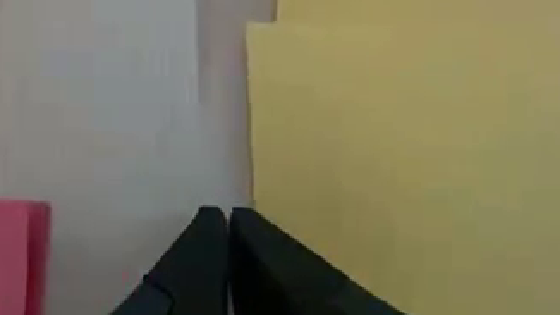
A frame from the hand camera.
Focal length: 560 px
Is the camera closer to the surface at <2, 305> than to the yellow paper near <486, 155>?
yes
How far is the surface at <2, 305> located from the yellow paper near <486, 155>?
10.3 cm
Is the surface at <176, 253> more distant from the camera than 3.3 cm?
yes
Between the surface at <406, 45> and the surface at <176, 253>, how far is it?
7.4 cm
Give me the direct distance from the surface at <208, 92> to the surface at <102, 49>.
2.4 cm
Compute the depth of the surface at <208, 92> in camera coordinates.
11.5 cm
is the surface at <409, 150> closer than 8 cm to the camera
no
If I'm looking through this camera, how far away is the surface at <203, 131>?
11.3 cm
